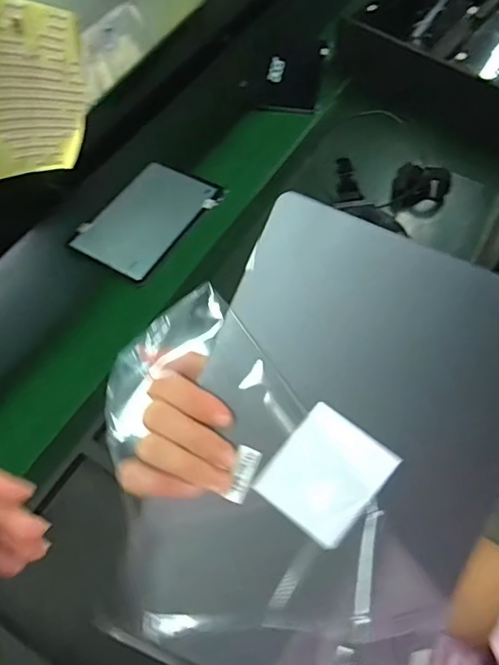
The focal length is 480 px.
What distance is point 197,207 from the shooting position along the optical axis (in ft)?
2.83

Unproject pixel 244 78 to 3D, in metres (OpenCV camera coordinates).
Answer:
(-0.012, -0.578, 1.085)

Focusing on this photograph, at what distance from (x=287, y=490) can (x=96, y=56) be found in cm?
84.5

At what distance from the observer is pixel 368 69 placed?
37.38 inches

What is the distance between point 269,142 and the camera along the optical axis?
0.97 metres

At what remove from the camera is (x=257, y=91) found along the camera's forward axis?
106.3cm

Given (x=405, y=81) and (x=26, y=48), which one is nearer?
(x=26, y=48)

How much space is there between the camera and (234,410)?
0.26m

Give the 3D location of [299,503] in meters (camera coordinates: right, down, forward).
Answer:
(0.027, 0.091, 0.253)

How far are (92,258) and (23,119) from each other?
43.4cm

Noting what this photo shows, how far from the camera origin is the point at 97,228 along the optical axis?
0.84 meters

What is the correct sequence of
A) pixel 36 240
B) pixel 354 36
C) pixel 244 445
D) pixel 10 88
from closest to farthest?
pixel 244 445 < pixel 10 88 < pixel 36 240 < pixel 354 36

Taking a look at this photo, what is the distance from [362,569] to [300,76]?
1.09 meters

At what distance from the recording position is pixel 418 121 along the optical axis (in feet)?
3.00

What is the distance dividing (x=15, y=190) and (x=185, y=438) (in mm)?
988

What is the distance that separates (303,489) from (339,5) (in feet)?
6.03

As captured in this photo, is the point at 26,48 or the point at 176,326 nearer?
the point at 176,326

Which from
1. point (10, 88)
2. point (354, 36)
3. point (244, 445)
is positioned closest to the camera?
point (244, 445)

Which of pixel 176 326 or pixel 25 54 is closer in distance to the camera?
pixel 176 326

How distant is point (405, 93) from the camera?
910 millimetres

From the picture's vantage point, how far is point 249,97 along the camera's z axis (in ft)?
3.46

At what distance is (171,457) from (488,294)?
0.18 m

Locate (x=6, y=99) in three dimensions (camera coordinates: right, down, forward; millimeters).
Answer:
(-185, -177, 363)
